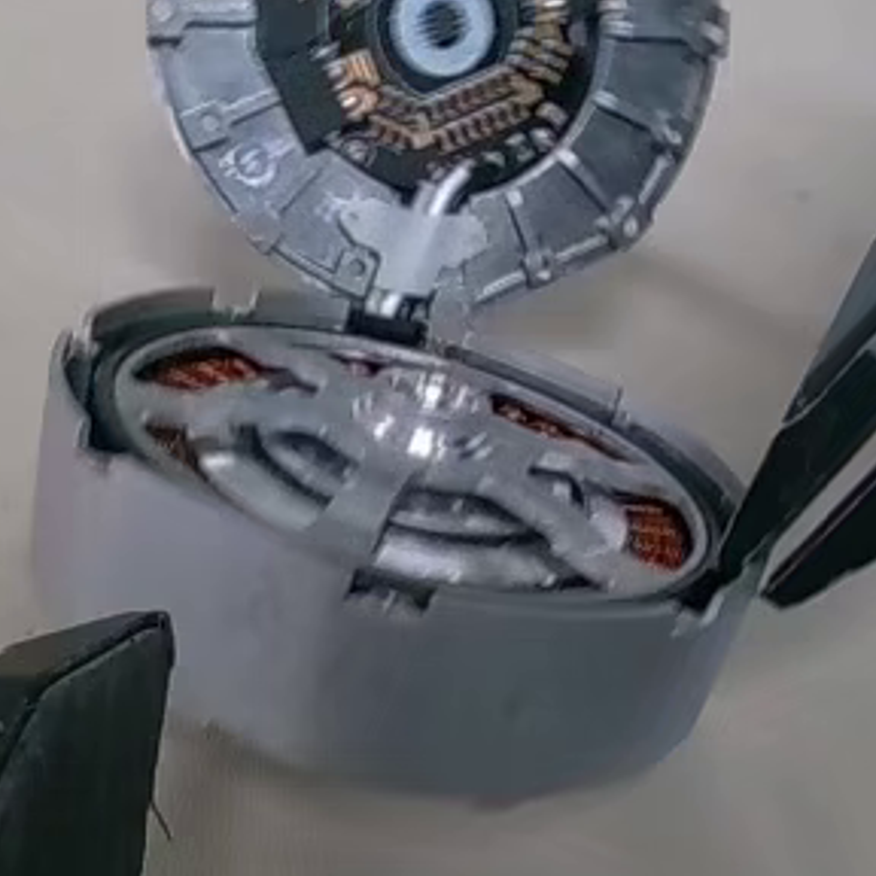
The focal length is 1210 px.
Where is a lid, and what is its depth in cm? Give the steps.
Location: (372, 129)
Edges: (150, 39), (725, 39)
Size in pixels = 725 - 150 = 575 px
Actual size ≈ 8.3 cm
Distance from the camera = focal length × actual size / size in pixels = 1210 × 8.3 / 575 = 17.5 cm
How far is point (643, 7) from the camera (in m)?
0.170
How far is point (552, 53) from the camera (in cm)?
17.3
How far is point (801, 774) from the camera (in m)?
0.172
